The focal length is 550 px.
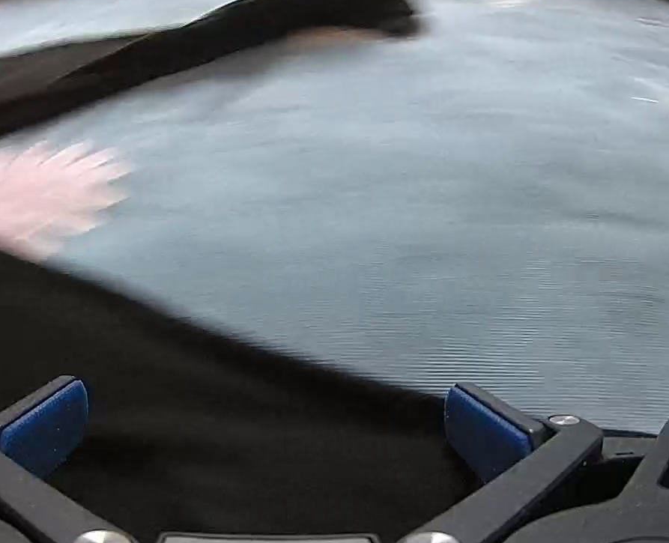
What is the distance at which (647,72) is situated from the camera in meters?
0.378

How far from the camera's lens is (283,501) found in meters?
0.134

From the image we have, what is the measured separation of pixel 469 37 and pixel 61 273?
1.220ft

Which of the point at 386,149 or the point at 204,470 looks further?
the point at 386,149

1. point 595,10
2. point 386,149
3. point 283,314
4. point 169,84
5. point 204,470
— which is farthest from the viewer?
point 595,10

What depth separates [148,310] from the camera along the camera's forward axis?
18.6cm

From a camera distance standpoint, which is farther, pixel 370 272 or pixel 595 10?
pixel 595 10

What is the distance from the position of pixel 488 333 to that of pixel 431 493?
6.6cm

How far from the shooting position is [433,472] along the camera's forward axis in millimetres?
138

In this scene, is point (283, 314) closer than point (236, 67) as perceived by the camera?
Yes

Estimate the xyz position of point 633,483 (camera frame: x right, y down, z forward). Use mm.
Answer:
(44, 31, 68)

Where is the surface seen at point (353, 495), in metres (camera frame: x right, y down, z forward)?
(0.006, 0.058, 0.135)

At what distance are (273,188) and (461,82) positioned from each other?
0.172m

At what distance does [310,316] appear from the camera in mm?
191

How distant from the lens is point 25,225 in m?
0.237

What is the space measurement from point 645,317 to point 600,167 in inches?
4.33

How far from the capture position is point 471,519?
6.4 centimetres

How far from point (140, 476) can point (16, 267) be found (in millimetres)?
119

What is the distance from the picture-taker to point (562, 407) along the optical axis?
0.157 metres

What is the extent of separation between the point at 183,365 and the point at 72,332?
0.046 metres

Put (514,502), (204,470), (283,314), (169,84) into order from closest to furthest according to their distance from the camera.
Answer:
1. (514,502)
2. (204,470)
3. (283,314)
4. (169,84)

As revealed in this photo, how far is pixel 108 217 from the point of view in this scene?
0.240m

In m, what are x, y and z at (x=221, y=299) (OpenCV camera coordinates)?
(-0.041, 0.010, 0.197)
